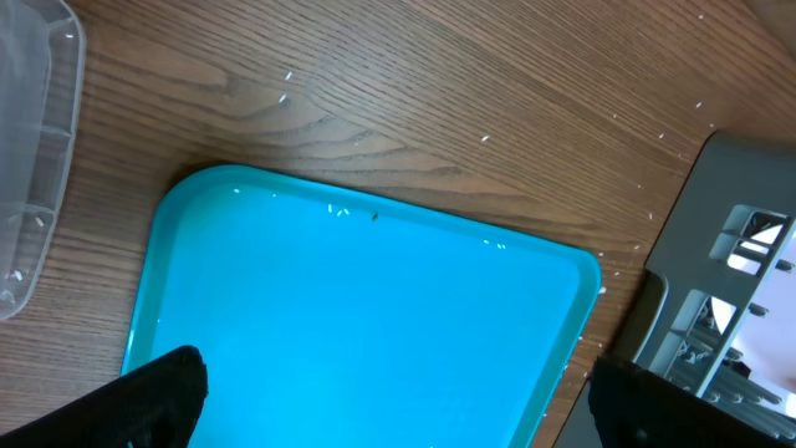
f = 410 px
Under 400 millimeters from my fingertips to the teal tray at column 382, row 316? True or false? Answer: true
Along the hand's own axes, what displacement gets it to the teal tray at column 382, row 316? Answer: 15 millimeters to the left, 148 millimeters down and 203 millimeters forward
